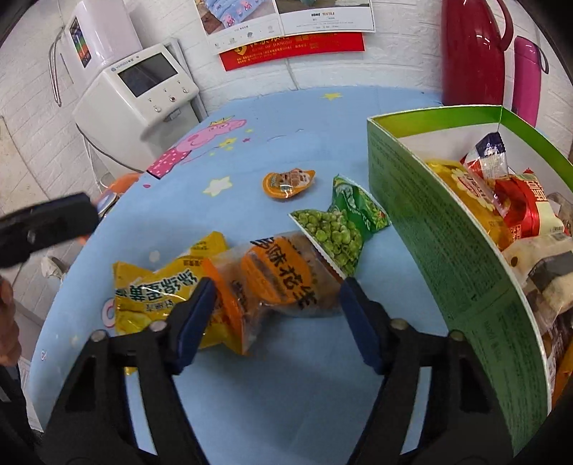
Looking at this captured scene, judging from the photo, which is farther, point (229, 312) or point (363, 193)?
point (363, 193)

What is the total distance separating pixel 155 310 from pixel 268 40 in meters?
0.547

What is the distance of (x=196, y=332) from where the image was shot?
0.262 feet

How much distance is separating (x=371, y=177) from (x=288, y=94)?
0.399 metres

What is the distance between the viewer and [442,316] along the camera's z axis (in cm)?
10.0

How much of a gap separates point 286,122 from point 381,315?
12.98 inches

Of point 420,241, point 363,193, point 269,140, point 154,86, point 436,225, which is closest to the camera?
point 436,225

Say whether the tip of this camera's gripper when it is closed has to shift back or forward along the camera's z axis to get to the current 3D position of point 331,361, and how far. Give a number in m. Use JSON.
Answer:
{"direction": "back", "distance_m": 0.022}

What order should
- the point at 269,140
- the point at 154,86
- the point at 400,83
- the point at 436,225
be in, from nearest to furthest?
1. the point at 436,225
2. the point at 269,140
3. the point at 400,83
4. the point at 154,86

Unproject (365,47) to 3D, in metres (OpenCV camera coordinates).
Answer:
(0.187, -0.376, 0.323)

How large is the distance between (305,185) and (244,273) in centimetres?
10.7

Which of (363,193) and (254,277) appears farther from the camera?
(363,193)

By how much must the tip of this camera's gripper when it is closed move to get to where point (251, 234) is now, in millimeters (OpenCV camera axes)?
(-23, -29, 61)

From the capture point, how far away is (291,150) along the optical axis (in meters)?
0.267

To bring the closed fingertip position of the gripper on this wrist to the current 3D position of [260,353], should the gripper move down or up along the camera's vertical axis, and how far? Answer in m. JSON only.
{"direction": "down", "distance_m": 0.044}

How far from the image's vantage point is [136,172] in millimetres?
599

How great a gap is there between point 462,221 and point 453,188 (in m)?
0.049

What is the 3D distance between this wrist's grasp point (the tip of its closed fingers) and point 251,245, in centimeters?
2.9

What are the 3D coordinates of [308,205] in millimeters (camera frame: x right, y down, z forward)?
(29, -18, 194)

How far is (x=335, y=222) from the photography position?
0.132m

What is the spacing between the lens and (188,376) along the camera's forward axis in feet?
0.385

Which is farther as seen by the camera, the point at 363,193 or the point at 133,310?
the point at 363,193

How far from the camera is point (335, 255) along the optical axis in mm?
129

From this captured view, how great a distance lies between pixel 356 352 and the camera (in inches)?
4.18

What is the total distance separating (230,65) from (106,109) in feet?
1.184

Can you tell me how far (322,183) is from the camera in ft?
0.687

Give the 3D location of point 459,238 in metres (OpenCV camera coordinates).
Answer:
(0.084, 0.006, 0.075)
